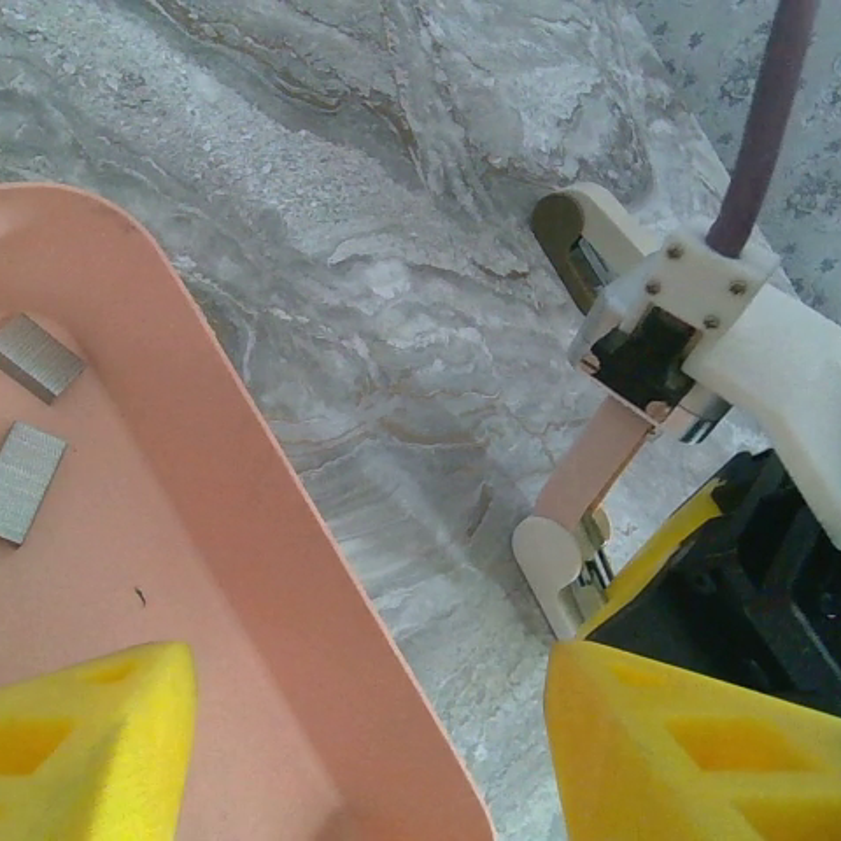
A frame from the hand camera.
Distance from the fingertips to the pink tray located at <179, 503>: nine centimetres.
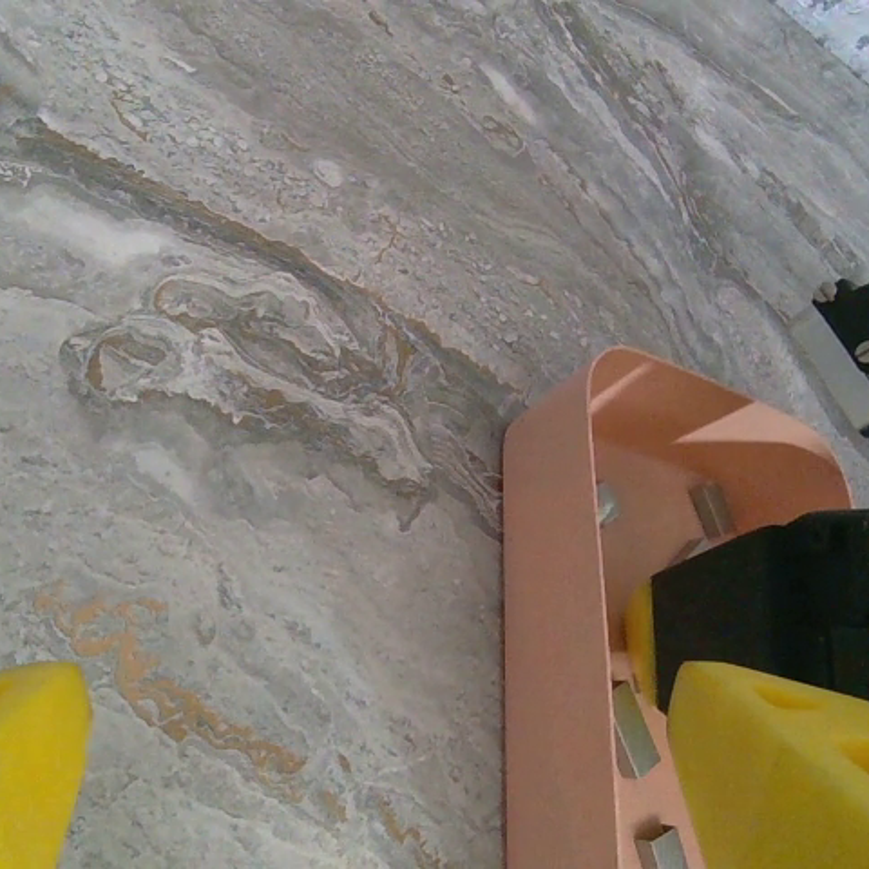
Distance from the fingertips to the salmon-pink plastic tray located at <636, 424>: eighteen centimetres.
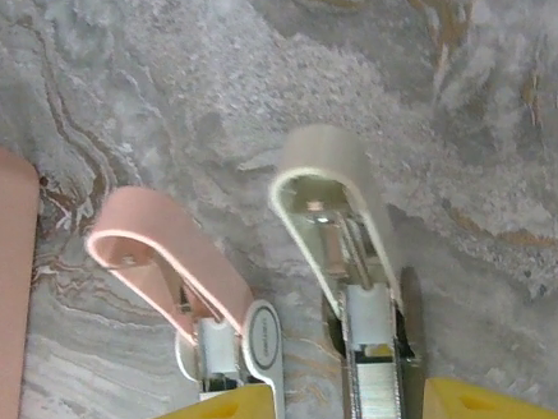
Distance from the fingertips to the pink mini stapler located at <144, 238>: seven centimetres.
